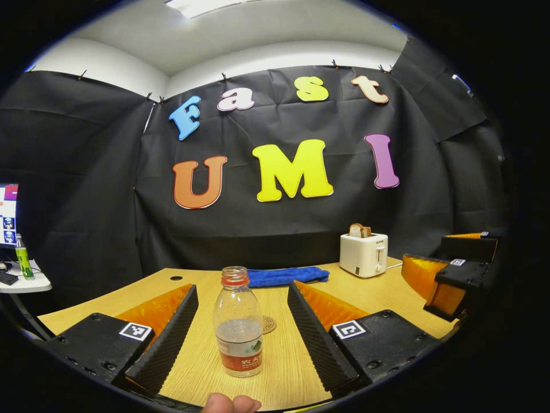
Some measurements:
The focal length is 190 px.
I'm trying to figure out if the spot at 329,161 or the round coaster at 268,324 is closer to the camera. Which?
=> round coaster at 268,324
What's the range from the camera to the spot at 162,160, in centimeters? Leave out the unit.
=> 84.3
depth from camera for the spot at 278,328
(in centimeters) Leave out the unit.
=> 29.4
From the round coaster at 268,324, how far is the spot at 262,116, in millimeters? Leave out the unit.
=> 964
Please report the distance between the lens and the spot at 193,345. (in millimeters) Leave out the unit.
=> 218
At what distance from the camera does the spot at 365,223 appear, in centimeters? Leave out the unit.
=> 74.8
